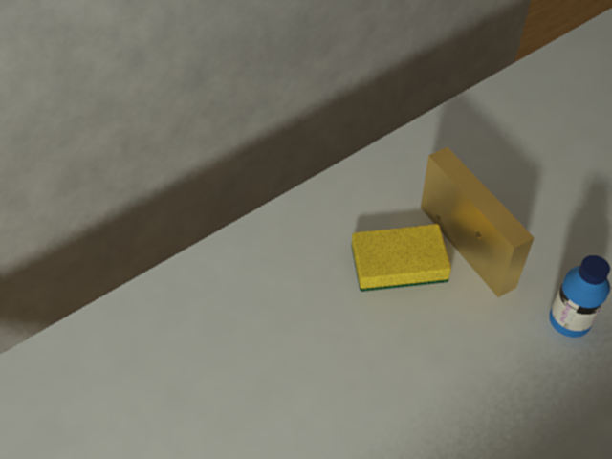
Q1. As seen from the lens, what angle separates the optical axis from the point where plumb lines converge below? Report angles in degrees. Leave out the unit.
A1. 38

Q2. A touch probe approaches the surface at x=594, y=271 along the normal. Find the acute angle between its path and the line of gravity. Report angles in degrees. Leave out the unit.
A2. 1

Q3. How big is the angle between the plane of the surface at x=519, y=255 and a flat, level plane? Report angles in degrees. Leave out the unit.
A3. 90

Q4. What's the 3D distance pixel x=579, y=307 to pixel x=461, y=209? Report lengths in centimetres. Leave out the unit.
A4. 17.6

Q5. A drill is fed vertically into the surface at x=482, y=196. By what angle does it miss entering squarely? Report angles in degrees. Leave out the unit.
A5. 0

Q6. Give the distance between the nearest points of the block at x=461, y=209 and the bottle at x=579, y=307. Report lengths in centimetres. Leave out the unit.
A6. 4.7

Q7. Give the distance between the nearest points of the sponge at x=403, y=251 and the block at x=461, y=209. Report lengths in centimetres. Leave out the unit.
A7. 1.1

